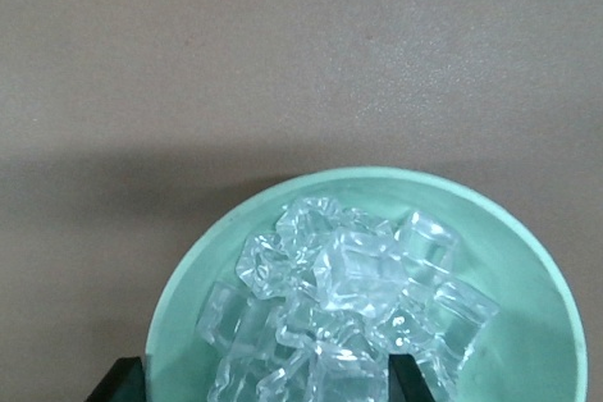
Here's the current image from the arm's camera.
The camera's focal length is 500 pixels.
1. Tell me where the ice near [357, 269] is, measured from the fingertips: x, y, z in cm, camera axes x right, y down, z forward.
(3.1, -3.2, 1.1)
